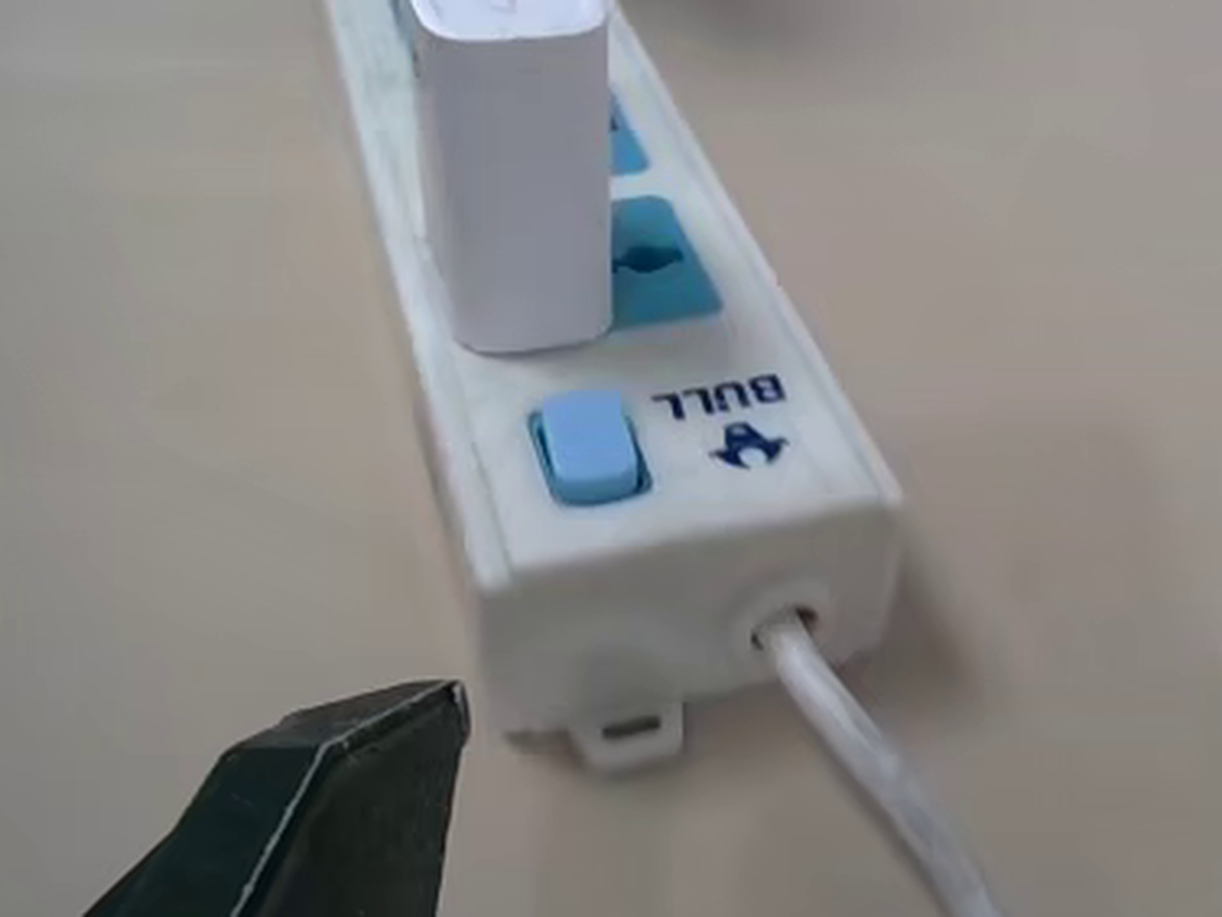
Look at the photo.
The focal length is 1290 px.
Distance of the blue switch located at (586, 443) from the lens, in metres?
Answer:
0.165 metres
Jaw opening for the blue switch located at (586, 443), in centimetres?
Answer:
1.2 centimetres
